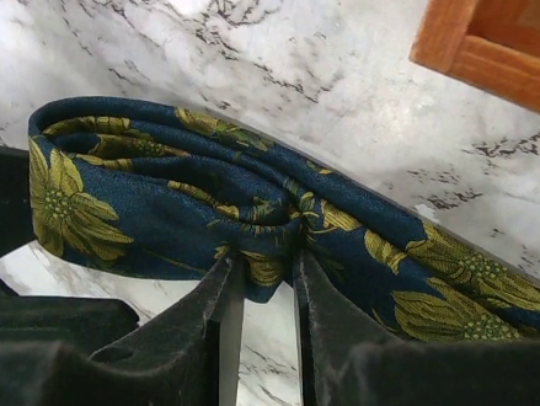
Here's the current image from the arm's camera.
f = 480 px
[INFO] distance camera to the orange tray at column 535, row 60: 6.0 cm
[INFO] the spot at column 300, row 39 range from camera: 13.2 cm
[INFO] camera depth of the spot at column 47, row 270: 25.8 cm
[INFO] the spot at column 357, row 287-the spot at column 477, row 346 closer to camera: The spot at column 477, row 346
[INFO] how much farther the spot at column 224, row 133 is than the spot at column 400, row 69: 2.7 cm
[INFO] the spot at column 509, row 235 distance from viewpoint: 11.7 cm
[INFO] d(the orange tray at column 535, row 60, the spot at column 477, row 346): 4.4 cm
